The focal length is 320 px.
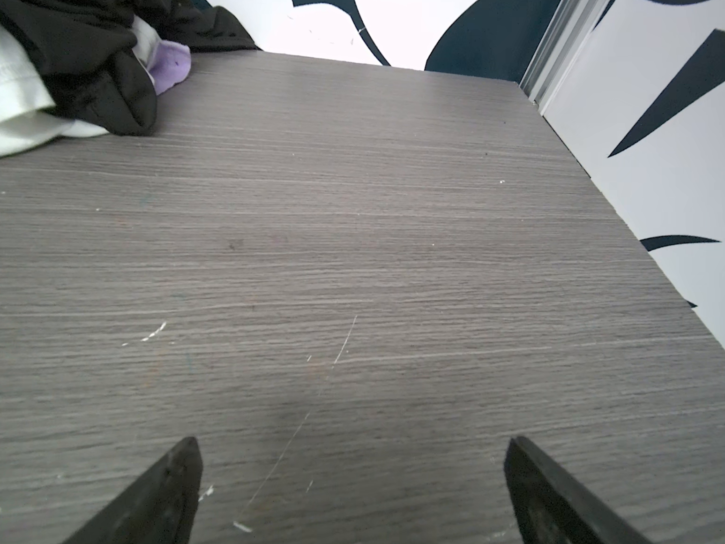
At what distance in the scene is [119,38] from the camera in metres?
0.21

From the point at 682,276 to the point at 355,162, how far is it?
0.31 m

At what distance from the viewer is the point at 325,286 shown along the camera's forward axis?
18.0cm

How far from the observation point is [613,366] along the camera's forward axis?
0.18 meters

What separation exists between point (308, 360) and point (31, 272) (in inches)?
5.83

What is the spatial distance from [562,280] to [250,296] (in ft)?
0.66

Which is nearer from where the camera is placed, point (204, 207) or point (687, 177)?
point (204, 207)

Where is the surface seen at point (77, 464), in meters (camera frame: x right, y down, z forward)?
(-0.108, 0.068, 0.118)

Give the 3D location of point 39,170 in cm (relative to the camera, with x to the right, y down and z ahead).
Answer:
(-20.6, -6.1, 19.9)

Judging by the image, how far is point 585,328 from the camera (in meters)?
0.19

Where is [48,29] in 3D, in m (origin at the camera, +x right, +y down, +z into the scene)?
(-0.183, -0.133, 0.181)

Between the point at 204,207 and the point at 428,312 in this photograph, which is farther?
the point at 204,207

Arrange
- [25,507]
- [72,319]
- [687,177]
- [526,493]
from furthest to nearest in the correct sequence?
[687,177]
[72,319]
[25,507]
[526,493]

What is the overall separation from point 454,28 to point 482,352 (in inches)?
14.97

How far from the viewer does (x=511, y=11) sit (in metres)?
0.38

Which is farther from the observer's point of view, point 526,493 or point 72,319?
point 72,319

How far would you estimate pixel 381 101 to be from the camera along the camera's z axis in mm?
319

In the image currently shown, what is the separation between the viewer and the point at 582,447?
0.15 m

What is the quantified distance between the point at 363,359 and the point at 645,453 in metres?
0.14

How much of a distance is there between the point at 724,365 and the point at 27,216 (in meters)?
0.42

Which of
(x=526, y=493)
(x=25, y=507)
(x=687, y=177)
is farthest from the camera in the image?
(x=687, y=177)

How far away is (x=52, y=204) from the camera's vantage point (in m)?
0.19

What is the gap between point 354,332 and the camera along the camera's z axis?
16.6 centimetres
